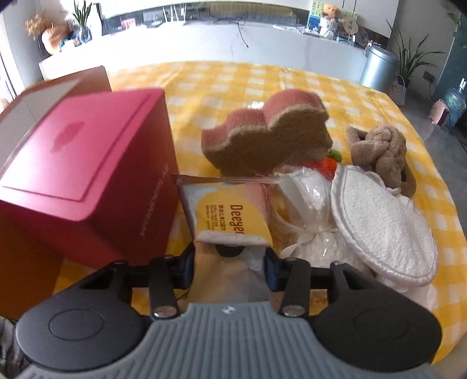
Let's figure out how wide the yellow packet is. In meters, please.
=> 0.053 m
What's the 3D distance the yellow packet at <226, 211> to the brown plush at <255, 141>, in meters?
=> 0.090 m
depth from camera for the yellow packet
In meters, please.
=> 0.123 m
Depth to the red box, please. In meters, please.
=> 0.093 m
Estimate the distance from the camera to the brown plush at <255, 141>. In meters, please.
=> 0.188 m
